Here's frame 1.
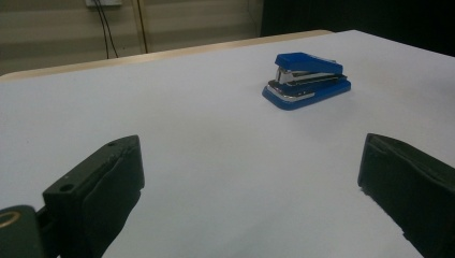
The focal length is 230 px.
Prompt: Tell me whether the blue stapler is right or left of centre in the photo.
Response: right

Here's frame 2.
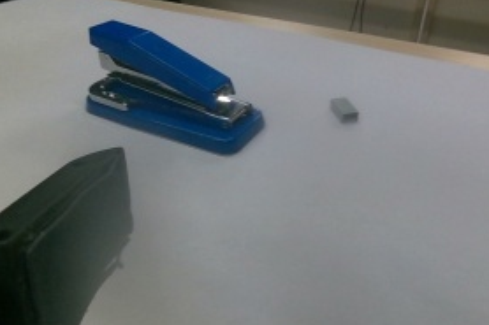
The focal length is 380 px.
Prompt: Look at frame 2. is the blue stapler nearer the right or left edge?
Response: left

